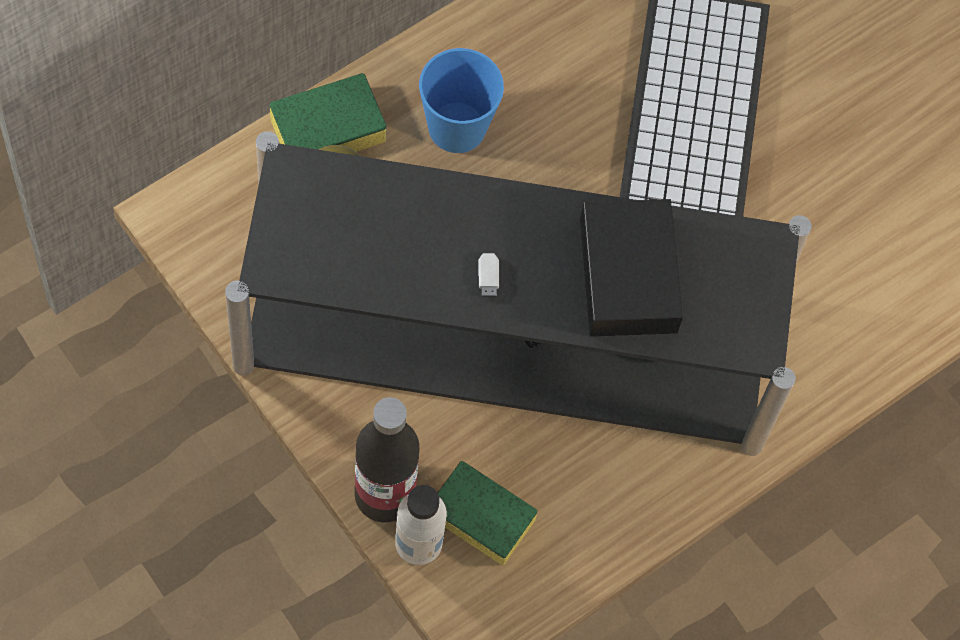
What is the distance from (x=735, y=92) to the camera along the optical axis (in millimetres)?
2642

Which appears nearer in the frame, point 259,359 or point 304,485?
point 259,359

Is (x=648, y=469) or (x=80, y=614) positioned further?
(x=80, y=614)

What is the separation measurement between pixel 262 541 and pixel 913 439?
872 millimetres

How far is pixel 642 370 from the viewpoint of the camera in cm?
252.4

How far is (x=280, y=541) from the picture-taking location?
3211mm

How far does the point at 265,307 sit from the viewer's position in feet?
8.292

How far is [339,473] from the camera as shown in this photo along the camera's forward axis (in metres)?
2.473

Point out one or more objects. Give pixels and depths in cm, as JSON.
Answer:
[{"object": "cup", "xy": [460, 97], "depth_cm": 262.5}, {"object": "plug", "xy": [489, 274], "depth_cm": 234.7}]

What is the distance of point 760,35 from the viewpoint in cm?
267.4

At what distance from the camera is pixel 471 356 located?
252.0 cm

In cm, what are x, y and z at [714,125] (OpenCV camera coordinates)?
(24.7, -20.5, 262.6)

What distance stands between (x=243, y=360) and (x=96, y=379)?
856mm

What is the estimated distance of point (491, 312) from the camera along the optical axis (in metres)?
2.342

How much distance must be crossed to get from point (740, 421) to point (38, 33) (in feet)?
2.822

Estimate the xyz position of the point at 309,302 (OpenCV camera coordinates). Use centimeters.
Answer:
(-16.0, -1.6, 233.5)

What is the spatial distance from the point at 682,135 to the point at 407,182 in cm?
37.0

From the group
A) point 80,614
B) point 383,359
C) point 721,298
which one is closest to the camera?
point 721,298
